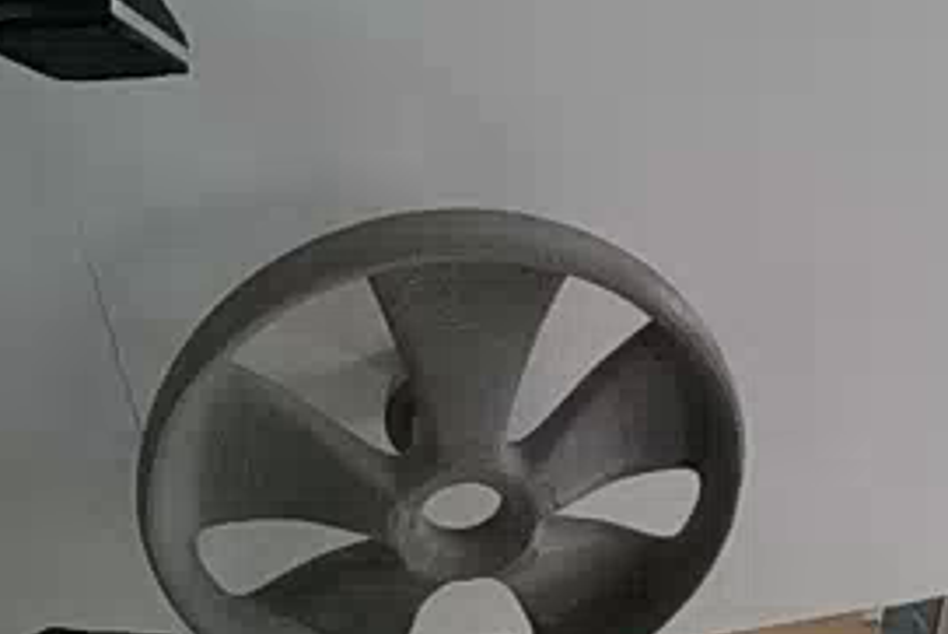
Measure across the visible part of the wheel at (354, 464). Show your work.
Physical span ≈ 27.4 cm
Edge pixels: (141, 464), (739, 464)
Span in the image = 739 − 141 = 598 px
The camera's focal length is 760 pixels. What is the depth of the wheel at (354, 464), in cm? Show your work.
Depth = focal length × physical span ÷ span in the image = 760 × 27.4 ÷ 598 = 34.8 cm
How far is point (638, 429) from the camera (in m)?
0.388
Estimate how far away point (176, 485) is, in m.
0.339
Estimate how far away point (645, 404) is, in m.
0.382
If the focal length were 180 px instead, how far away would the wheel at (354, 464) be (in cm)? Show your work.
Depth = focal length × physical span ÷ span in the image = 180 × 27.4 ÷ 598 = 8.2 cm
